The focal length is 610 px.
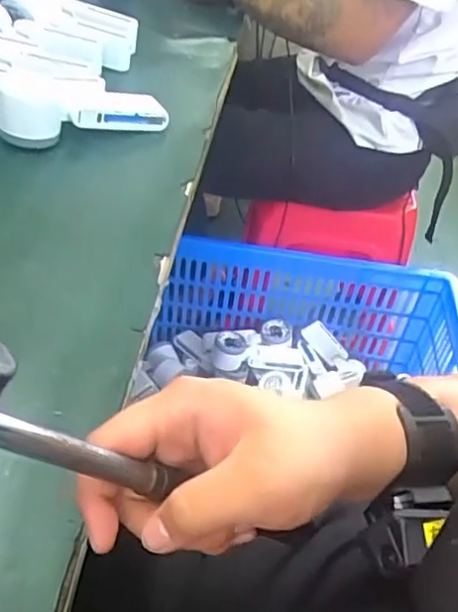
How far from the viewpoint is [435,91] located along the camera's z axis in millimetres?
976

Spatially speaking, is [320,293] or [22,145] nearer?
[22,145]

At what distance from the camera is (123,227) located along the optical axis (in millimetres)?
550

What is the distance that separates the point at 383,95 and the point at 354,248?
0.311 meters

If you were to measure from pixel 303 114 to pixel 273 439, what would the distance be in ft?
2.690

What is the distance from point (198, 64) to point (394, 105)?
0.355m

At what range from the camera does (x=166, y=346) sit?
1.188 metres

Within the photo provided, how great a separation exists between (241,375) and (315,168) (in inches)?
15.20

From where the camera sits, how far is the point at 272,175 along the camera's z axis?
1069 millimetres

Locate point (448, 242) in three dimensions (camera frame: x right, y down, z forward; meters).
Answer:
(0.627, -0.180, 1.774)

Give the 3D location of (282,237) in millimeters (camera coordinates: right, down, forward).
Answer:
(101, -130, 1178)

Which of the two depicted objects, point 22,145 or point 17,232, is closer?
point 17,232

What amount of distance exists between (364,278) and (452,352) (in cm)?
20.5

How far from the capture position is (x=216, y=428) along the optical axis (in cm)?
27.3

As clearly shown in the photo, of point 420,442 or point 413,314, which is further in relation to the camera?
point 413,314

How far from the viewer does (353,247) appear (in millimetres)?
1191

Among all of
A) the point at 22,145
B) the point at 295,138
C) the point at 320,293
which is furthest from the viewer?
the point at 320,293

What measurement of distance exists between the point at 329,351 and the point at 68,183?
0.738 metres

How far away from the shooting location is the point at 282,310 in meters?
1.163

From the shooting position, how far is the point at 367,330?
3.861 ft

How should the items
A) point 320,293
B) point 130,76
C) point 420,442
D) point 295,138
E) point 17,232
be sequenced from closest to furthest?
point 420,442, point 17,232, point 130,76, point 295,138, point 320,293

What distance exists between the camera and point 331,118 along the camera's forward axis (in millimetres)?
989

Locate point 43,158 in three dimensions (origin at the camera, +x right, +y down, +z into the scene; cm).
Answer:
(-17.8, -14.1, 58.3)
